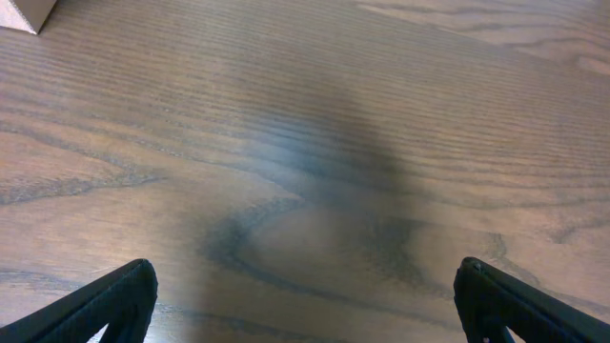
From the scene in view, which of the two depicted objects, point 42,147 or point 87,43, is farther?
point 87,43

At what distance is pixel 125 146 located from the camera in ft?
0.572

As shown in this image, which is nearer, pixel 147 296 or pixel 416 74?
pixel 147 296

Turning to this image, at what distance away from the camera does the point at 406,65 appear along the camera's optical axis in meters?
0.245

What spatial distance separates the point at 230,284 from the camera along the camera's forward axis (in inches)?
6.25

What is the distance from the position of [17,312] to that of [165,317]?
62 millimetres

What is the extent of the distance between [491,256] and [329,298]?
11.1cm

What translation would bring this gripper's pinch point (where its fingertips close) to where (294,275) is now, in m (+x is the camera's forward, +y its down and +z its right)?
(0.072, 0.022, -0.004)

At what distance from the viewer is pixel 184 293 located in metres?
0.153

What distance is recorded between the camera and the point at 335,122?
8.28 inches

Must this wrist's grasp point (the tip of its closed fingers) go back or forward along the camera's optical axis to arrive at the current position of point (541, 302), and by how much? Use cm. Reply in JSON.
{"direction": "back", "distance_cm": 2.8}

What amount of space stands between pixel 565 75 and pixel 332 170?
257mm

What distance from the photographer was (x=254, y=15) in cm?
23.2

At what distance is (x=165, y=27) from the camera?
0.211m

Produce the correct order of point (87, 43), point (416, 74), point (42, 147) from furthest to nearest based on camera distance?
1. point (416, 74)
2. point (87, 43)
3. point (42, 147)

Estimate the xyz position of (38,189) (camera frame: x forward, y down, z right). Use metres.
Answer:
(0.157, 0.010, -0.135)

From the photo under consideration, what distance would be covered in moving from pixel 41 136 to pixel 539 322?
22.2 cm

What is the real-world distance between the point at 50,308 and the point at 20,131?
0.491 ft

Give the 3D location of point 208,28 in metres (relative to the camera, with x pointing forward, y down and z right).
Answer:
(0.218, -0.101, -0.067)

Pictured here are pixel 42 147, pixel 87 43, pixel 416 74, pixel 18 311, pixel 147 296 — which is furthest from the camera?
pixel 416 74

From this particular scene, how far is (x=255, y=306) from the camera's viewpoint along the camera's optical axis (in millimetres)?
157

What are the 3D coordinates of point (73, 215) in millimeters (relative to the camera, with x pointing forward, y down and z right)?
(155, 23, -116)

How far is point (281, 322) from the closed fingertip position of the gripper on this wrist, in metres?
0.076

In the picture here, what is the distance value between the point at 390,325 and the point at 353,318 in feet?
0.070

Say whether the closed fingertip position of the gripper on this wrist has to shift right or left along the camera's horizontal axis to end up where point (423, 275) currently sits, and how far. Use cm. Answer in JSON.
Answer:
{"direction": "right", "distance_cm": 7.2}

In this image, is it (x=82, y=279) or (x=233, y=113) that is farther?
(x=233, y=113)

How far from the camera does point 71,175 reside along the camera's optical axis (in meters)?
0.162
